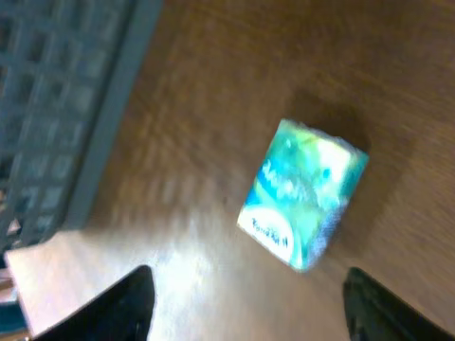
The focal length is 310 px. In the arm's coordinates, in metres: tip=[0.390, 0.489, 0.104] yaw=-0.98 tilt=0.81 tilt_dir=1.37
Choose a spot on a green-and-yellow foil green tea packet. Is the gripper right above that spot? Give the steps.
Green-and-yellow foil green tea packet: at (312, 169)
Spot straight below the gripper: (359, 245)
Error right in the image ≈ -0.017 m
Error up in the image ≈ 0.045 m
Image right, in the arm's axes = (cos(yaw), sin(yaw)) = (cos(-0.98), sin(-0.98)) = (0.557, -0.830)
Image up, in the arm's axes = (-sin(yaw), cos(yaw)) = (0.830, 0.557)
Move = error right × image right + error up × image up = -0.017 × (0.557, -0.830) + 0.045 × (0.830, 0.557) = (0.028, 0.039) m
New position = tip + move = (0.390, 0.489) + (0.028, 0.039) = (0.418, 0.528) m
Length of the move = √(0.028² + 0.039²) = 0.048 m
Lined up (within 0.02 m)? 0.048 ≥ 0.02, so no
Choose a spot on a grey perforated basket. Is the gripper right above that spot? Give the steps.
Grey perforated basket: at (45, 55)
Spot straight below the gripper: (359, 245)
Error right in the image ≈ -0.226 m
Error up in the image ≈ 0.148 m
Image right, in the arm's axes = (cos(yaw), sin(yaw)) = (cos(-0.98), sin(-0.98)) = (0.557, -0.830)
Image up, in the arm's axes = (-sin(yaw), cos(yaw)) = (0.830, 0.557)
Move = error right × image right + error up × image up = -0.226 × (0.557, -0.830) + 0.148 × (0.830, 0.557) = (-0.003, 0.270) m
New position = tip + move = (0.390, 0.489) + (-0.003, 0.270) = (0.387, 0.759) m
Length of the move = √((-0.003)² + 0.270²) = 0.270 m
Lined up (within 0.02 m)? 0.270 ≥ 0.02, so no
